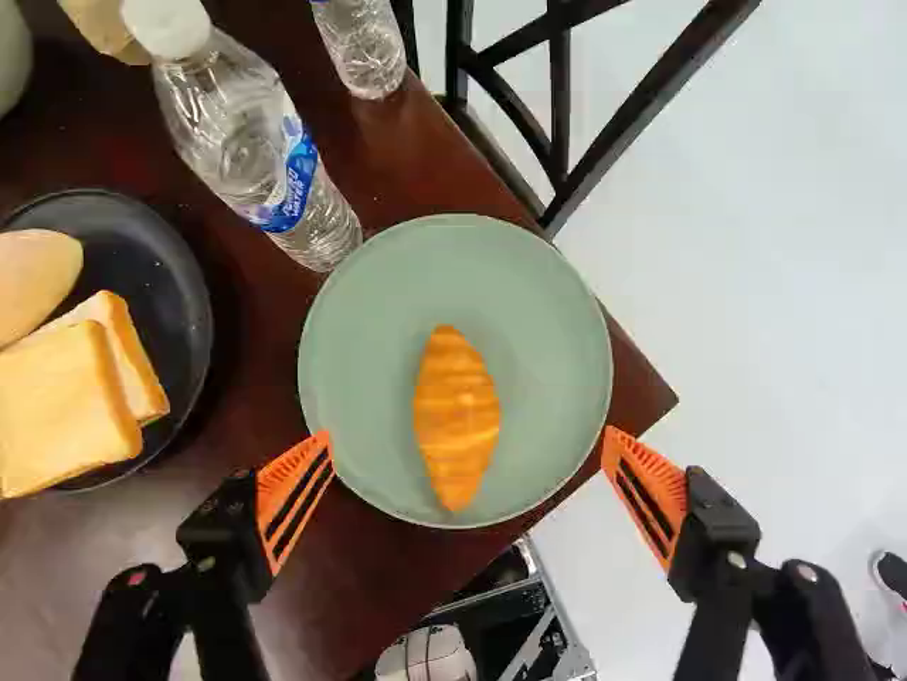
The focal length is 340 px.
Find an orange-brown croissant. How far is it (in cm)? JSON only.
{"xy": [457, 417], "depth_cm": 24.8}
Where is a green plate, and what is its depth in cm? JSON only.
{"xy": [553, 319], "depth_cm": 28.9}
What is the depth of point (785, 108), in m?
1.085
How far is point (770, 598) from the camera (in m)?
0.099
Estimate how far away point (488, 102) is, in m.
1.037
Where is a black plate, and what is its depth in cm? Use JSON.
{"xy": [186, 304], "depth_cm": 28.6}
